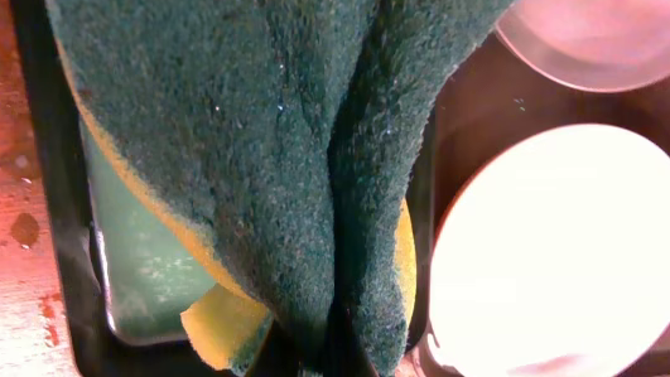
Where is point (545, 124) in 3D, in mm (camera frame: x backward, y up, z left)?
(-263, 41, -133)

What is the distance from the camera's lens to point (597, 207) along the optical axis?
0.924 feet

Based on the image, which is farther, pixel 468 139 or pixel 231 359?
pixel 468 139

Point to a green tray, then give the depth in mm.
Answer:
(133,250), 228 mm

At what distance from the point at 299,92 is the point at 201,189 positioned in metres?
0.027

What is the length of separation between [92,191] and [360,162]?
18.8cm

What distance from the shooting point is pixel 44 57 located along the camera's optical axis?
187 mm

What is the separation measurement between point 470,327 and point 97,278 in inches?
9.31

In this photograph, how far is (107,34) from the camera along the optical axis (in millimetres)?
64

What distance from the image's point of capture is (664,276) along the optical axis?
30.4 centimetres

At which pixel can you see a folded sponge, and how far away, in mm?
[276, 104], 79 mm

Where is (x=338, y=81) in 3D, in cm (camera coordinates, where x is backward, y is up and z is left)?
(-8.4, 2.2, -0.1)

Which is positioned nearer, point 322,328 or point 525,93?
point 322,328

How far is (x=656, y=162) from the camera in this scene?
0.918 feet

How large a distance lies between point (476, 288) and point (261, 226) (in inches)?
9.18

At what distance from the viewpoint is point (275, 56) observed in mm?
78

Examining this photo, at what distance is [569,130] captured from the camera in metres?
0.257

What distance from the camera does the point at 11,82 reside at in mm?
202

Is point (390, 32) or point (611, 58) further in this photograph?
point (611, 58)
